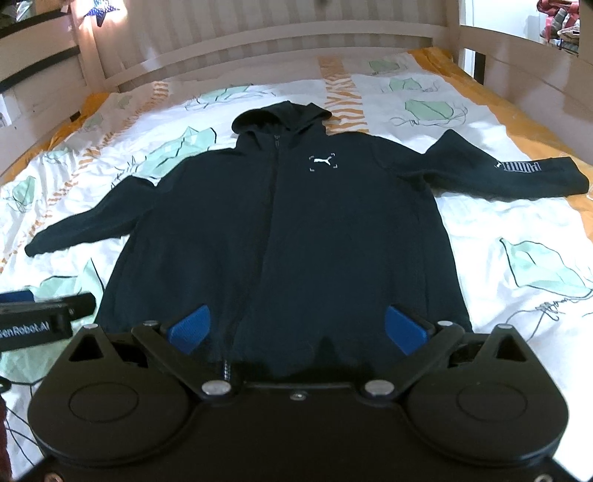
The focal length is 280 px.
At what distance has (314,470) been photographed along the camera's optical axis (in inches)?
1.37

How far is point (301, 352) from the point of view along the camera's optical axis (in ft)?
0.737

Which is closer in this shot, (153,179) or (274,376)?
(274,376)

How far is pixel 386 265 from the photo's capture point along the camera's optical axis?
27.7 cm

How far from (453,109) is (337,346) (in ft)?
2.076

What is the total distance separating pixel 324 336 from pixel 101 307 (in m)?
0.279

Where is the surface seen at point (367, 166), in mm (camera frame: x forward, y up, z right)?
(418, 123, 107)

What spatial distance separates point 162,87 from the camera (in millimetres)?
1088

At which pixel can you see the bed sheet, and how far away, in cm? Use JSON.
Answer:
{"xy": [500, 230], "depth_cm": 28.3}

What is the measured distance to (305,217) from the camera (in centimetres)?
35.3

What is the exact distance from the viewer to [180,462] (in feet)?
0.109

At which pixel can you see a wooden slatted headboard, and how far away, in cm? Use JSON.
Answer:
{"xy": [259, 40], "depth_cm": 101.9}

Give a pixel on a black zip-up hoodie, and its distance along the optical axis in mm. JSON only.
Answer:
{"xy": [281, 230], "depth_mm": 342}

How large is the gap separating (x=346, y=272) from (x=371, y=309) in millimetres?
50

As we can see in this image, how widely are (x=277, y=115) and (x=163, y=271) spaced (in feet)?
1.344

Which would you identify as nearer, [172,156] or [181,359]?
[181,359]

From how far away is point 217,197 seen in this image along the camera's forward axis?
408mm

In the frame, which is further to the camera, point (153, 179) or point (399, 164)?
point (153, 179)

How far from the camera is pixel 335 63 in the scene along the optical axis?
95.9 centimetres

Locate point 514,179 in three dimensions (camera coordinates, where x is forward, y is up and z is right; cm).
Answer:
(33.7, 10.5, 34.8)
